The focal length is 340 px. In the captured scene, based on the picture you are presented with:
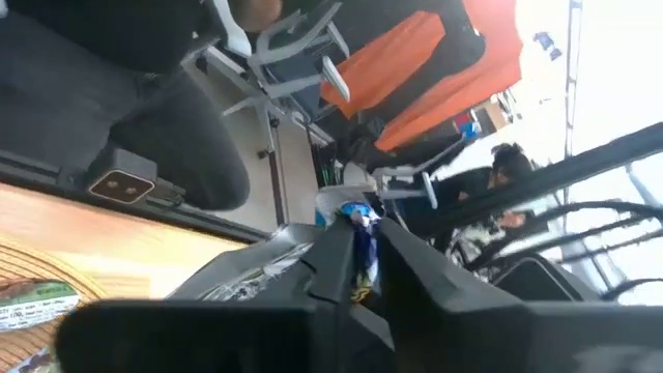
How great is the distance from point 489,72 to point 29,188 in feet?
10.641

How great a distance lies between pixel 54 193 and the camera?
0.970 feet

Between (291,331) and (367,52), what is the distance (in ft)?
8.992

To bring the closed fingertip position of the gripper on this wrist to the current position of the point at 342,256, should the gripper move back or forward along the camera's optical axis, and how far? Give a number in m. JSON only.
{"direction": "back", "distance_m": 0.029}

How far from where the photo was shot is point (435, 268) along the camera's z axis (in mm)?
73

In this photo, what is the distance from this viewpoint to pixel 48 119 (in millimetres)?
514

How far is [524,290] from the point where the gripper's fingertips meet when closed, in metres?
0.086

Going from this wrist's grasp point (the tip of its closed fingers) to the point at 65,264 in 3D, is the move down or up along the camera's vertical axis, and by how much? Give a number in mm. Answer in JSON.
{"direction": "down", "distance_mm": 48}

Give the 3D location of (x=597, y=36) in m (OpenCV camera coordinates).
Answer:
(2.339, -1.301, 2.911)

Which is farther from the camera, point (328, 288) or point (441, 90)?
point (441, 90)

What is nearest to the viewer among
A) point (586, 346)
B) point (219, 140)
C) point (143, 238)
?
point (586, 346)

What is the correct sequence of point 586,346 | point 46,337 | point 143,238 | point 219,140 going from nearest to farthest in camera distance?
point 586,346 < point 46,337 < point 143,238 < point 219,140

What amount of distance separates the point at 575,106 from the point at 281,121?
309.5 centimetres

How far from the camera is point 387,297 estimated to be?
93mm

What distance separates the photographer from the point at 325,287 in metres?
0.065

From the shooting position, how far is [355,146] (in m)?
0.746

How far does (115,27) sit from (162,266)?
19.17 inches

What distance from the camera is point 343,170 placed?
0.816 m

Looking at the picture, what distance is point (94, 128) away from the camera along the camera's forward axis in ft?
1.871

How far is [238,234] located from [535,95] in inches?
162.24

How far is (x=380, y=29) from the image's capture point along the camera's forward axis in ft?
8.439

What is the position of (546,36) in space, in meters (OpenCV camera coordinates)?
(2.006, -1.378, 3.082)

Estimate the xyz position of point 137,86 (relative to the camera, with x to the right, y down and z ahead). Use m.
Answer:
(-0.405, -0.207, 0.698)

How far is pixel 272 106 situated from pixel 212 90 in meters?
0.393

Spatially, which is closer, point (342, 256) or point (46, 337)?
point (342, 256)

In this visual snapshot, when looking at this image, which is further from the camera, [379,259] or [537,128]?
[537,128]

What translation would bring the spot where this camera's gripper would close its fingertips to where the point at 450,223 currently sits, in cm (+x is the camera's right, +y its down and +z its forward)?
(18.8, 4.5, 44.7)
